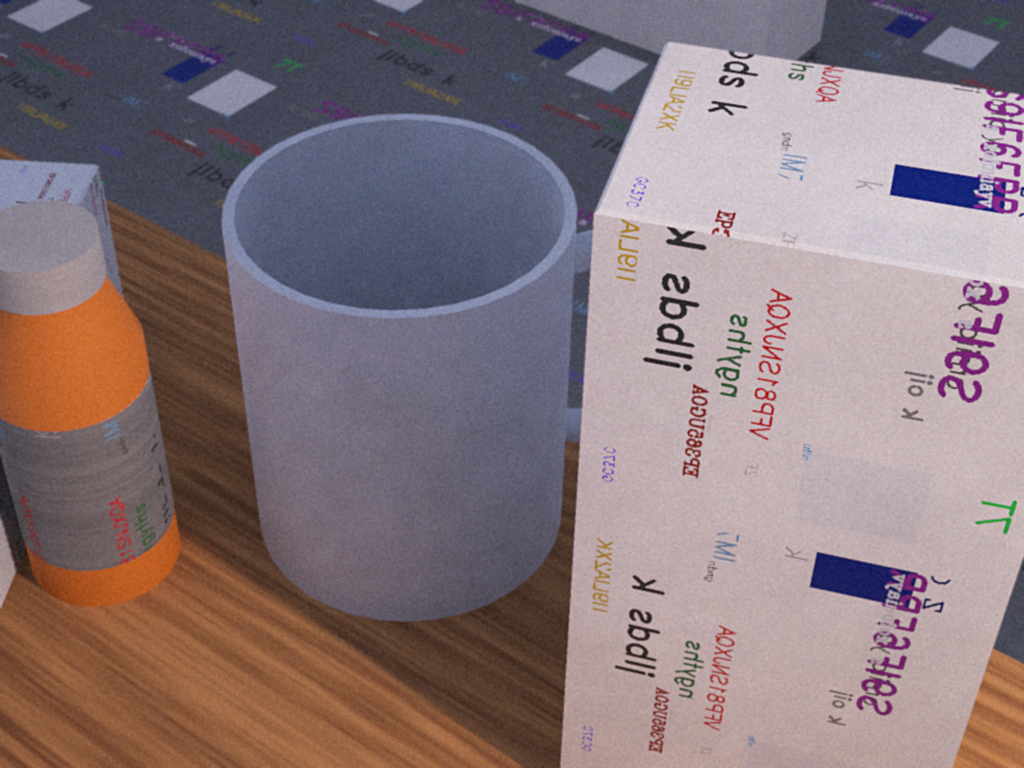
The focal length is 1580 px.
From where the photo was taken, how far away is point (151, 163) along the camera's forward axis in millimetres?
1815

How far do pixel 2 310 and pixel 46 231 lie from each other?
0.073 feet

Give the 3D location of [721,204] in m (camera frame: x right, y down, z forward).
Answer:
(0.038, -0.032, 0.285)

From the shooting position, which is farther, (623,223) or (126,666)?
(126,666)

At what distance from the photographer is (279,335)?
0.387m

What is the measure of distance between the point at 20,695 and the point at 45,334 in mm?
102

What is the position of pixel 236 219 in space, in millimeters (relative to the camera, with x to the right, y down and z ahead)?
(-71, -42, 407)

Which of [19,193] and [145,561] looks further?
[19,193]

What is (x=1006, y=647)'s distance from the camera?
1298 millimetres

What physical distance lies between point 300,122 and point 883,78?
1619 millimetres

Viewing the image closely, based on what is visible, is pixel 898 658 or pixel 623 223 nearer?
pixel 623 223

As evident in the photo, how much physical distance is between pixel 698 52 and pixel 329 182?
147 millimetres

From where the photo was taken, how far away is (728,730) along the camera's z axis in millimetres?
367

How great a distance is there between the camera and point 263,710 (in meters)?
0.419

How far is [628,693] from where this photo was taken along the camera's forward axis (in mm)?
368

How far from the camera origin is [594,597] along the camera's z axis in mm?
350

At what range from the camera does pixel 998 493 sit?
30.0cm
